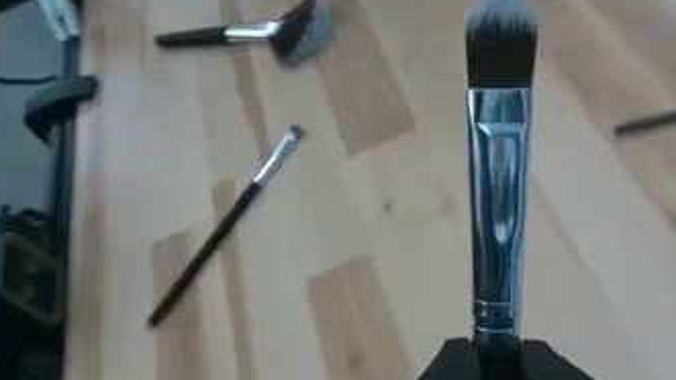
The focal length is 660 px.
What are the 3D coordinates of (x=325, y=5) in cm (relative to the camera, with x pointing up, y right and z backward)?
(14.0, -0.7, -52.7)

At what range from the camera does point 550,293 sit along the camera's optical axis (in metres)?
0.300

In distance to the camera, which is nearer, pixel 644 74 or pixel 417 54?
pixel 644 74

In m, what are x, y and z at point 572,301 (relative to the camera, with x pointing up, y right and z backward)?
(-0.051, 0.108, -0.293)

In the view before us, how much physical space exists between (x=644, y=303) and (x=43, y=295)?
32.2 centimetres

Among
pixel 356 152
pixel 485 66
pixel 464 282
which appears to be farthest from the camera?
pixel 356 152

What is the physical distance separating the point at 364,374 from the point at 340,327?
0.031 m

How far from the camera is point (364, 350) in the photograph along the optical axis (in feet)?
1.044

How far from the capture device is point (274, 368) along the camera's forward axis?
33.1 centimetres

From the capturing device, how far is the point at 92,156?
510 mm

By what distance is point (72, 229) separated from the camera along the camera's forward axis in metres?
0.462

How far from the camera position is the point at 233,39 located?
0.540 m

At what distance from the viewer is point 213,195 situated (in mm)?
434

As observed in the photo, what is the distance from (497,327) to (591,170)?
26.2cm

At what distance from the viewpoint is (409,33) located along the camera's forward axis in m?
0.471

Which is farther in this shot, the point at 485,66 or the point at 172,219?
the point at 172,219

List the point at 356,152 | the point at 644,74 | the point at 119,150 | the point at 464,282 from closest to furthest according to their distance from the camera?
1. the point at 464,282
2. the point at 644,74
3. the point at 356,152
4. the point at 119,150

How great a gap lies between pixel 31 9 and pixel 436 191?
533 millimetres

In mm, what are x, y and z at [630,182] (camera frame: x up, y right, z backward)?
(4, 148, -323)

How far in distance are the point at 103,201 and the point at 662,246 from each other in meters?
0.354

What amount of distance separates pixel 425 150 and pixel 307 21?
6.39 inches

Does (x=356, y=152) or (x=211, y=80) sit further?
(x=211, y=80)

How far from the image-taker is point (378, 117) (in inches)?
16.73
